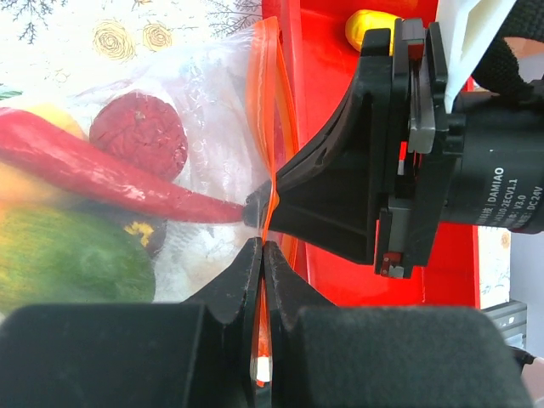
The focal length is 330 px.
Q1. Is the camera closer to pixel (452,285) than to pixel (311,18)? (Y/N)
A1. N.

Q2. Please give distance of pixel (52,29) from pixel (32,334). Roughly is fine. Reply in plain English.
A2. ~318 mm

Q3. Depth estimate for pixel (513,229), please. Roughly is fine. Reply in plain English.
A3. I'd estimate 137 mm.

Q4. Which is more close to camera, pixel (180,136) or pixel (460,119)? Reply in plain English.
A4. Should be pixel (460,119).

Q5. Looking at this photo, what's the depth of pixel (52,29)? Roughly is fine. Reply in plain English.
A5. It's about 265 mm away.

Q6. How far does pixel (32,334) lie from the point of view of this shot? Roughly is fine. Reply in plain English.
A6. Somewhere near 31 mm.

Q7. I want to know how far pixel (513,229) is from pixel (180,136). Roughly is fine. Reply in plain English.
A7. Best guess: 199 mm.

